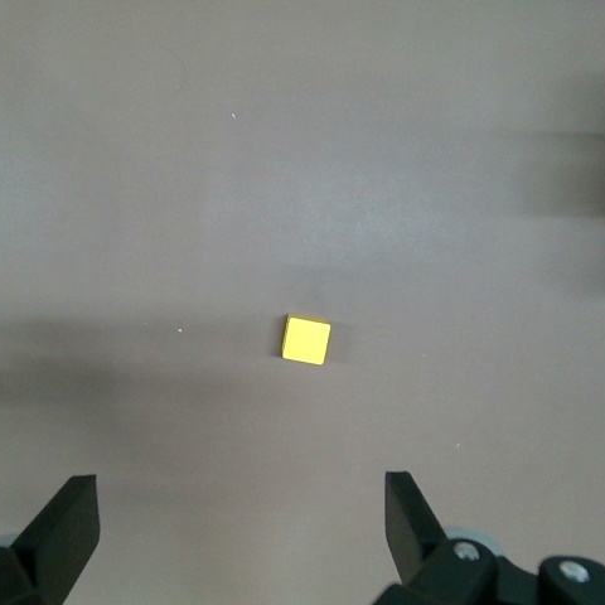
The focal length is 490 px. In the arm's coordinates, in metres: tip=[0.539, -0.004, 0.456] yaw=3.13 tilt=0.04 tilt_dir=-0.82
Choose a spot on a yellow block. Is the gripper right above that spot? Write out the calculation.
Yellow block: at (305, 340)
Going straight down, the gripper lands at: (273, 320)
Error right in the picture ≈ 0.038 m
Error up in the picture ≈ -0.019 m
Picture right, in the arm's axes = (cos(yaw), sin(yaw)) = (cos(3.13), sin(3.13)) = (-1.000, 0.012)
Picture up, in the arm's axes = (-sin(yaw), cos(yaw)) = (-0.012, -1.000)
Move = error right × picture right + error up × picture up = 0.038 × (-1.000, 0.012) + (-0.019) × (-0.012, -1.000) = (-0.038, 0.019) m
Target = tip + move = (0.539, -0.004) + (-0.038, 0.019) = (0.501, 0.015) m
Distance to move = √((-0.038)² + 0.019²) = 0.042 m
Lined up (within 0.02 m)? 0.042 ≥ 0.02, so no
